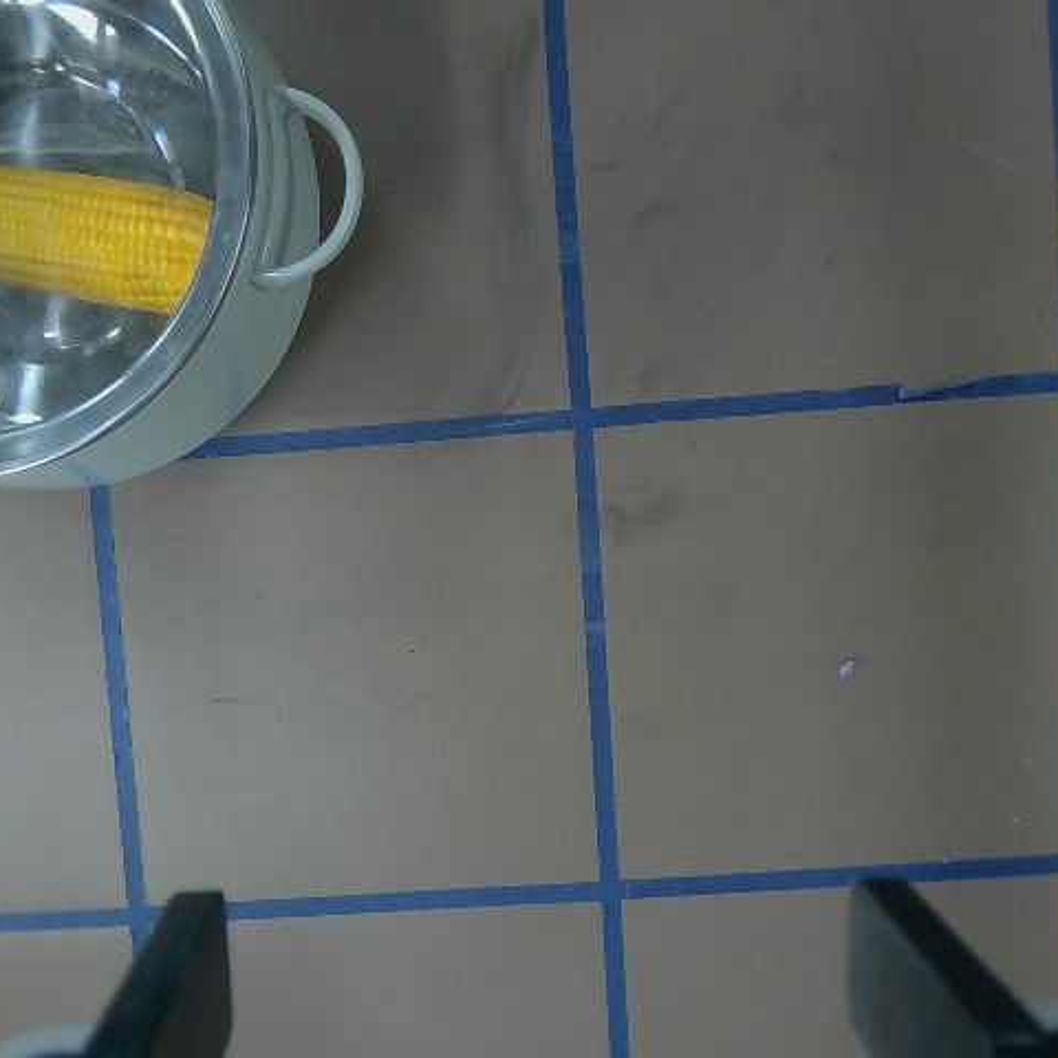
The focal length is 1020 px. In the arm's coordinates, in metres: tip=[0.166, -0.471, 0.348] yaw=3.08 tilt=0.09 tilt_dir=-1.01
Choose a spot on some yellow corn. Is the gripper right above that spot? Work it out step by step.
Yellow corn: pixel (56, 232)
Going straight down, the gripper lands at: (520, 633)
Gap right in the picture ~ -0.185 m
Gap up in the picture ~ 0.176 m
Picture right, in the arm's axes = (cos(yaw), sin(yaw)) = (cos(3.08), sin(3.08)) = (-0.998, 0.062)
Picture up, in the arm's axes = (-sin(yaw), cos(yaw)) = (-0.062, -0.998)
Move = gap right * picture right + gap up * picture up = -0.185 * (-0.998, 0.062) + 0.176 * (-0.062, -0.998) = (0.174, -0.187) m
Goal = tip + move = (0.166, -0.471) + (0.174, -0.187) = (0.340, -0.658) m
Distance to move = sqrt(0.174**2 + (-0.187)**2) = 0.255 m
Lined up (within 0.02 m)? 0.255 >= 0.02, so no
